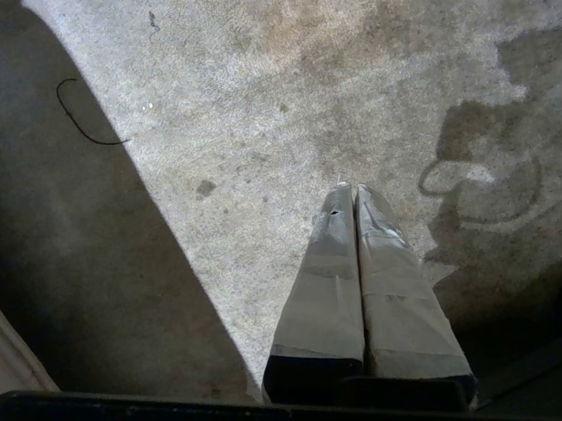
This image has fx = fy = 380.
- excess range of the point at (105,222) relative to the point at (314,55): 11 centimeters.
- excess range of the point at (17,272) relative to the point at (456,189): 13 centimeters.
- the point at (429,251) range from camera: 46 centimeters.
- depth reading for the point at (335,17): 39 centimeters.
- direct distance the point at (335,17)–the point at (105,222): 38 centimeters.
